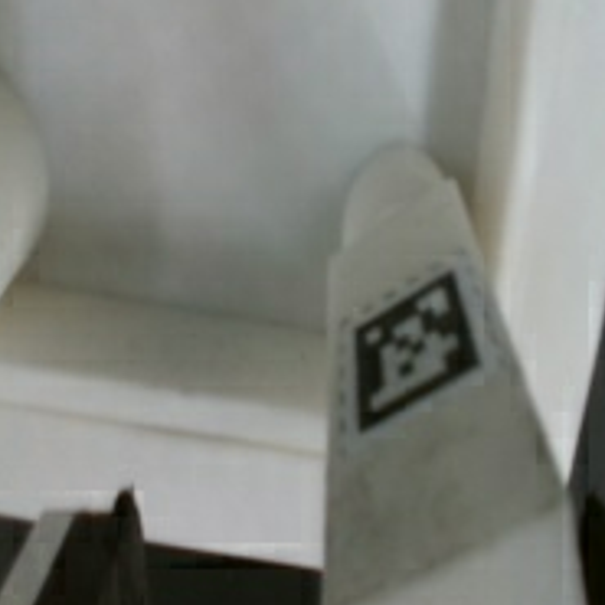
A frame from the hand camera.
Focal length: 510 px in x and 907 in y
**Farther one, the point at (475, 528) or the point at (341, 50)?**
The point at (341, 50)

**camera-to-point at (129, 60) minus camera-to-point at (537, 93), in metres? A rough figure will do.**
0.03 m

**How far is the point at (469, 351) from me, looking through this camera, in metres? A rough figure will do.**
0.08 m

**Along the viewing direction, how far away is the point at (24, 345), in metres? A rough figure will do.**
0.14 m

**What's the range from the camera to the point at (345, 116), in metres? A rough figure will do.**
0.14 m

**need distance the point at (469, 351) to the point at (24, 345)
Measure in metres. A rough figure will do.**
0.12 m

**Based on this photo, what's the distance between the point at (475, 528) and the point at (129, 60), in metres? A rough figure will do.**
0.11 m

